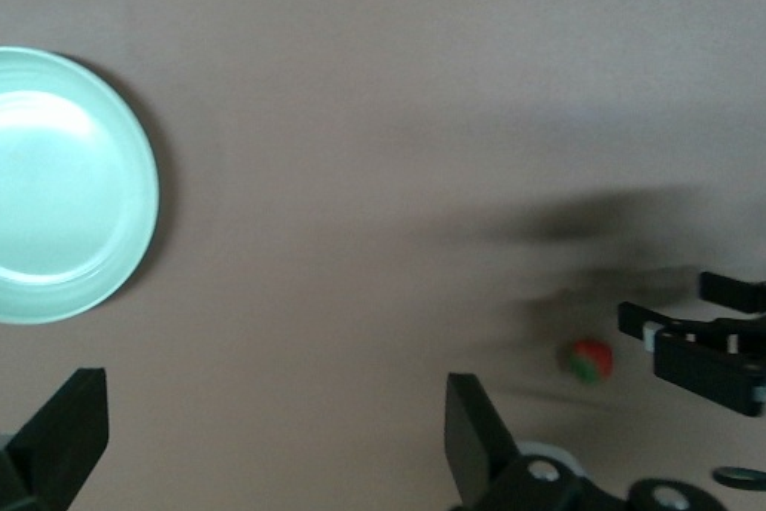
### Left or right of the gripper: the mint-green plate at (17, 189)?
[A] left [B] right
A

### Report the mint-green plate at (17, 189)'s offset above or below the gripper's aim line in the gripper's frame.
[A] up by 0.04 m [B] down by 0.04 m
A

